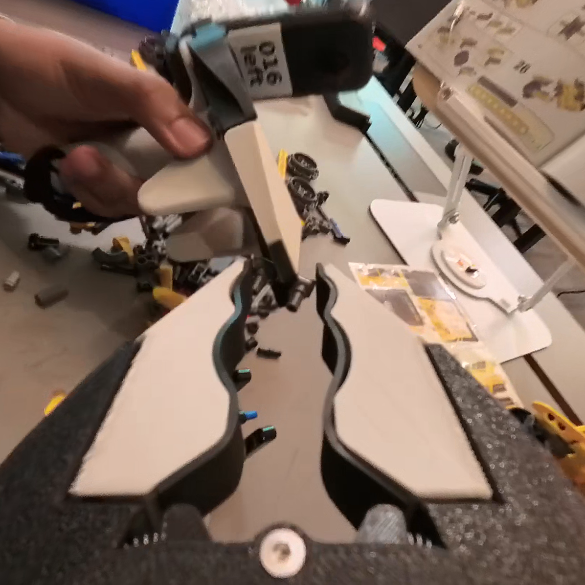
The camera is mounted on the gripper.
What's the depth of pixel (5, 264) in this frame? Its depth is about 8.9 in.
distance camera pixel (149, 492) I'd estimate 2.4 in.
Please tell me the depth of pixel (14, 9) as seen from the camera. Around 15.4 in.
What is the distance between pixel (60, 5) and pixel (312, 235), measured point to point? My estimate is 14.9 in.
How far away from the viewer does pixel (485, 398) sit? 3.1 in or so.
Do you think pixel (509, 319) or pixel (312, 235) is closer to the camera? I'd say pixel (312, 235).
